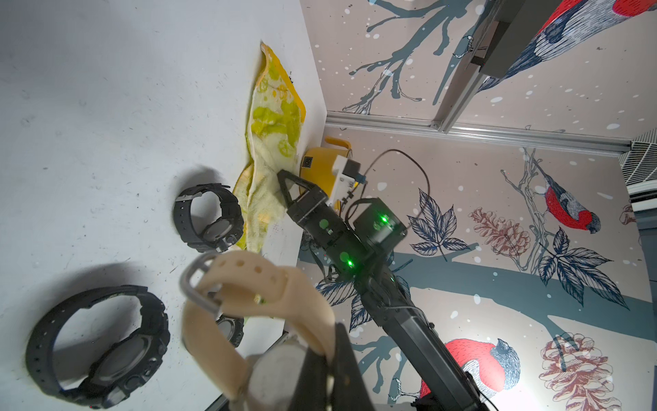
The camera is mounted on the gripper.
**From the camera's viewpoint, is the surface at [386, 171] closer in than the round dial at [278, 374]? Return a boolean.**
false

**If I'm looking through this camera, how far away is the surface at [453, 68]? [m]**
~0.604 m

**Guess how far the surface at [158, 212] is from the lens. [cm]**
~22.7 cm

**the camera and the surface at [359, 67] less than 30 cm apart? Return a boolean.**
false

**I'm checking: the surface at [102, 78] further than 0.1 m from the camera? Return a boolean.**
true

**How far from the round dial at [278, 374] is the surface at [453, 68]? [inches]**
~28.8 in

